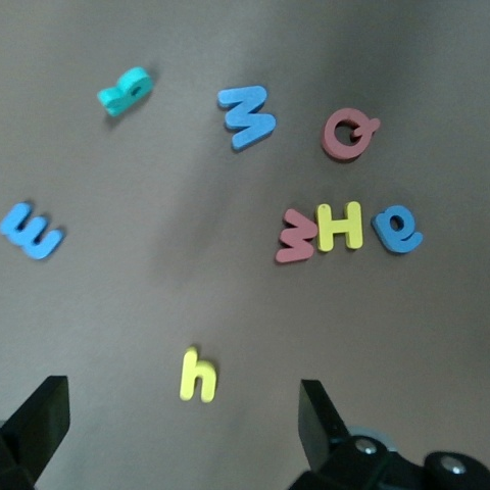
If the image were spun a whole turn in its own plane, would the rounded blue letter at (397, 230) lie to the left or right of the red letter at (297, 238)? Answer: Right
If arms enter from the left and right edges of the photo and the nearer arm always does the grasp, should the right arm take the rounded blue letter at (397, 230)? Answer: Yes
